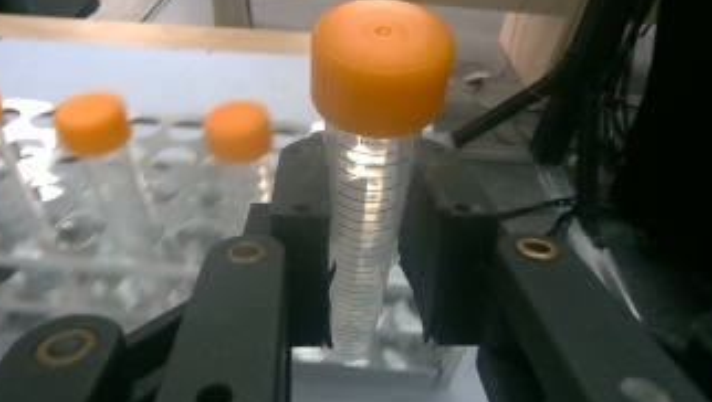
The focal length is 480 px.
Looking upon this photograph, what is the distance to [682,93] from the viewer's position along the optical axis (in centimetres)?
104.6

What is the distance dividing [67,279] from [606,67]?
1395 mm

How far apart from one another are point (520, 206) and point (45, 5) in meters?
1.698

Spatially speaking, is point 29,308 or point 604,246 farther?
point 604,246

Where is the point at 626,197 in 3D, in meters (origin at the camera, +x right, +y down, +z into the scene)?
(0.662, -0.009, 1.212)

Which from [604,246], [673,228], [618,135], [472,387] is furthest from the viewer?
[618,135]

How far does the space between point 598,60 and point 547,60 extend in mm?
416

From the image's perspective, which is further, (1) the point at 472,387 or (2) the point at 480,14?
(2) the point at 480,14

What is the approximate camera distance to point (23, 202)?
17.0cm

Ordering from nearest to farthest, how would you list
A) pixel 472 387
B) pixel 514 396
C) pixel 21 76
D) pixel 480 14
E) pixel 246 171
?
pixel 514 396 → pixel 246 171 → pixel 472 387 → pixel 21 76 → pixel 480 14

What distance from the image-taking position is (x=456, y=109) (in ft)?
5.674

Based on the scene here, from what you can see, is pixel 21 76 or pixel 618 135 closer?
pixel 21 76

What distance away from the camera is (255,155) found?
14.9 centimetres

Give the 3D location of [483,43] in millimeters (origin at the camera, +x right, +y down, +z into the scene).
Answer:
(573, -718, 2185)

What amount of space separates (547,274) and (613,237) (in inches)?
56.51

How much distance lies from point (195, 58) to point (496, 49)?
1.950 meters

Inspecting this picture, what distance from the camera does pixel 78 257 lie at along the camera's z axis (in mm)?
172

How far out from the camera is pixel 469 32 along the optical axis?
226.6 cm

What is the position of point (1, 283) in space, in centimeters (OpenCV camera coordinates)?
(-14.9, 3.5, 19.3)

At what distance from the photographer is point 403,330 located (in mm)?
196

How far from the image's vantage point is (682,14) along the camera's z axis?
3.399ft

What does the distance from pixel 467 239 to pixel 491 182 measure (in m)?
1.534

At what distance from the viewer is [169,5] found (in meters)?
2.190
